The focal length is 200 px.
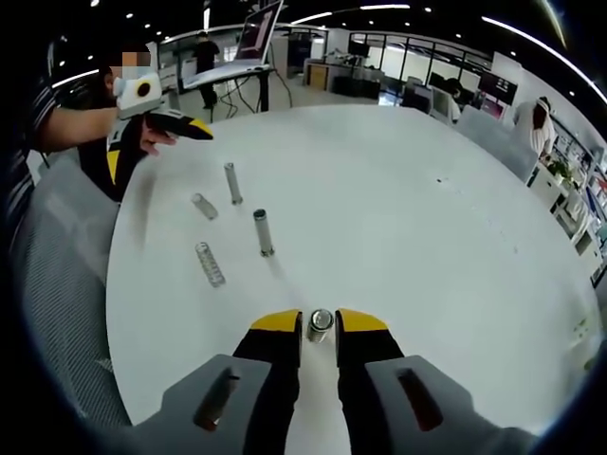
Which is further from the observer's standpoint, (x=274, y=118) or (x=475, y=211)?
(x=274, y=118)

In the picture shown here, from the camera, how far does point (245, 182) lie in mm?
299

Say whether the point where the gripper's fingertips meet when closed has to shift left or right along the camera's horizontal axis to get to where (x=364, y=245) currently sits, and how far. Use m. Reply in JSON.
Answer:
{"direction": "right", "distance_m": 0.058}

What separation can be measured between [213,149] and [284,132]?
17.0 cm

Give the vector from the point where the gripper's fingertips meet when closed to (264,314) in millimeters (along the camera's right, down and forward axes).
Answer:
(-47, 20, 41)

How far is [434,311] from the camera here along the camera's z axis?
17.0cm

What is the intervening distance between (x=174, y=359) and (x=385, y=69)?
19.412 ft

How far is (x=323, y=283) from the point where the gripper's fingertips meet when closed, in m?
0.067

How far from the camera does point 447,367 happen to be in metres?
0.125

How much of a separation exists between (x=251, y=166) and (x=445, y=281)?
0.342 metres

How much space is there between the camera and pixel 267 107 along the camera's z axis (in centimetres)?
77.3

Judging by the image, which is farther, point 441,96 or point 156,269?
point 441,96

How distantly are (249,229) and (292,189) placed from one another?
9.4cm

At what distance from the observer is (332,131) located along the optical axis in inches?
18.14

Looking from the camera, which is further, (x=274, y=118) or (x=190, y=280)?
(x=274, y=118)

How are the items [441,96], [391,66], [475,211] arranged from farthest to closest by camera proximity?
[391,66] > [441,96] > [475,211]

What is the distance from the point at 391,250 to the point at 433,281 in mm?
65

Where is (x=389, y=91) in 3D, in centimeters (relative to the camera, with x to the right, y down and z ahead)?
(201.9, -344.7, 408.6)

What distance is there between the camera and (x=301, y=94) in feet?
12.279

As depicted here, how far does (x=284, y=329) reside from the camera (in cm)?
8.7

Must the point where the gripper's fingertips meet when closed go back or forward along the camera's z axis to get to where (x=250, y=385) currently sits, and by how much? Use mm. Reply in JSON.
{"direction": "back", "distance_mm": 81}

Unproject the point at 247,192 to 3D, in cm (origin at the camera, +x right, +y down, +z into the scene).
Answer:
(-9.3, -4.6, 28.1)

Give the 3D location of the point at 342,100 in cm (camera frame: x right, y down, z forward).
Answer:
(68.0, -266.1, 370.6)

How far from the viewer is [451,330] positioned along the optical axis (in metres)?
0.153

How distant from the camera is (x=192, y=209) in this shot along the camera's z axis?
254 mm

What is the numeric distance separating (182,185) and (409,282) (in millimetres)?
367

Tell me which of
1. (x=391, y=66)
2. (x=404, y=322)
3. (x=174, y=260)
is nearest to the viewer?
(x=404, y=322)
